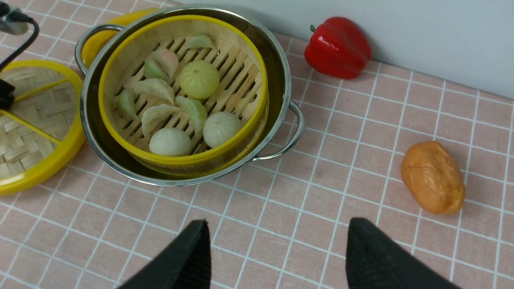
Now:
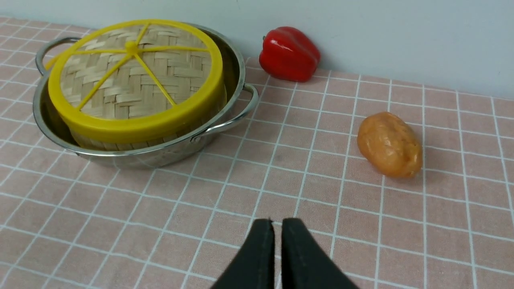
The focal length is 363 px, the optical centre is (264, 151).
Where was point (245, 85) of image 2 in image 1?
[290, 104]
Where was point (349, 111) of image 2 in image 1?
[396, 121]
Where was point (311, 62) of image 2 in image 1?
[360, 62]
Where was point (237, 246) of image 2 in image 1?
[278, 268]
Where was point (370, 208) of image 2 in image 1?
[404, 240]
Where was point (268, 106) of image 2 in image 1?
[310, 109]
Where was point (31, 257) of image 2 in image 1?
[97, 262]
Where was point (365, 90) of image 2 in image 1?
[415, 94]
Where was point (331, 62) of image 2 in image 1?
[382, 54]
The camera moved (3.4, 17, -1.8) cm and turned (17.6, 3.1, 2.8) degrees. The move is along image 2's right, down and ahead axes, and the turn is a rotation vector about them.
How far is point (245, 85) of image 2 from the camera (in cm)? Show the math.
Match in image 1: (290, 104)
Lens distortion: small
Without the rotation = (290, 104) rotated by (-17.6, -3.1, -2.8) degrees = (271, 216)
Disparity in y = 216 - 85 = 131 px
Pixels from centre = 216 - 151 = 65 px
Depth = (focal length * move down - pixels from centre * move ahead) / disparity = (363 * 17 - 65 * (-1.8)) / 131 = (6171 - (-117)) / 131 = 6288 / 131 = 48.0 cm
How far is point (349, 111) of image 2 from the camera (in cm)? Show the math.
Match in image 1: (396, 121)
Lens distortion: small
Without the rotation = (396, 121) rotated by (-17.6, -3.1, -2.8) degrees = (377, 227)
Disparity in y = 227 - 111 = 116 px
Pixels from centre = 227 - 151 = 76 px
Depth = (focal length * move down - pixels from centre * move ahead) / disparity = (363 * 17 - 76 * (-1.8)) / 116 = (6171 - (-136.8)) / 116 = 6307.8 / 116 = 54.4 cm
